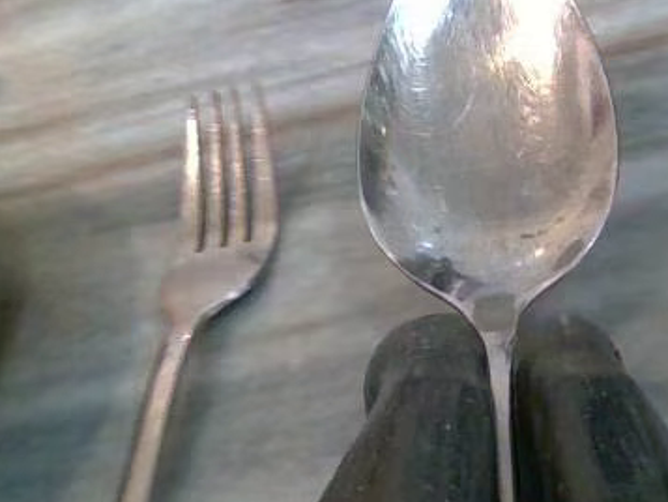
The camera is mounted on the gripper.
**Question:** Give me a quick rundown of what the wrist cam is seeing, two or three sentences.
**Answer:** A shiny metal spoon is held upright between two dark gripper fingers on the right side of the frame. A metal fork lies to its left on a streaky grey-brown surface that looks like wood grain. The image is a bit blurry, and there are bright reflections on the spoon's bowl.

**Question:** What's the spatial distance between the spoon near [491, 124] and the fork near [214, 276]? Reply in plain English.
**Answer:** Taking depth into account, the spoon near [491, 124] and the fork near [214, 276] are 0.059 meters apart.

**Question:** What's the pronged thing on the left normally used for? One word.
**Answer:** Eating

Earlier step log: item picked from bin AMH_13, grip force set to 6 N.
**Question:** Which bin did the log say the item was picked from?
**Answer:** Bin AMH_13

